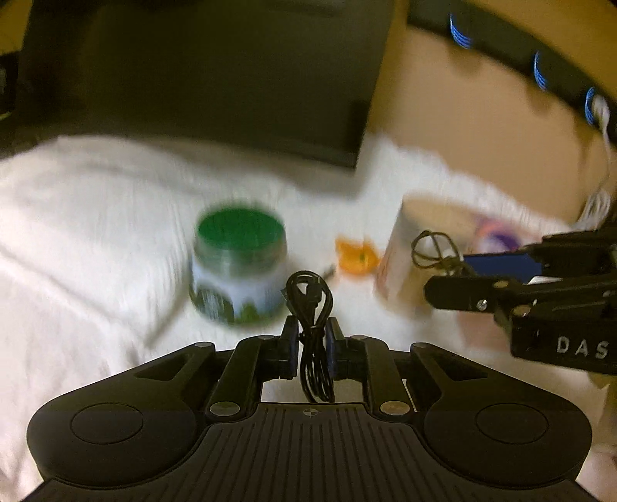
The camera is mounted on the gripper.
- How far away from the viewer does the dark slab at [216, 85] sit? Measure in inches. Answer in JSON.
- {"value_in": 12}
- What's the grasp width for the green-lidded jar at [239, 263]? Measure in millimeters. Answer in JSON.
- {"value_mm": 77}
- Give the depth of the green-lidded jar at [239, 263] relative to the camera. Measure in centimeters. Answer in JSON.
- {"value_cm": 20}
